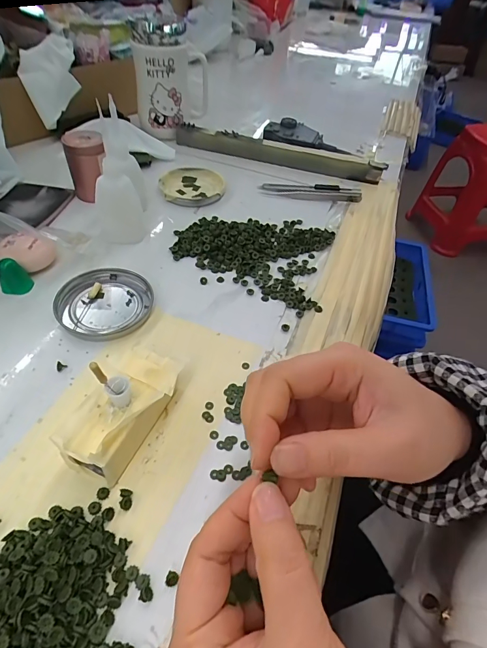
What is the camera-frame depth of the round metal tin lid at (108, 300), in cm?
31.8
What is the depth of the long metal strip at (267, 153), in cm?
51.9
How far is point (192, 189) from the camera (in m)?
0.457
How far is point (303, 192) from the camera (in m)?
0.468
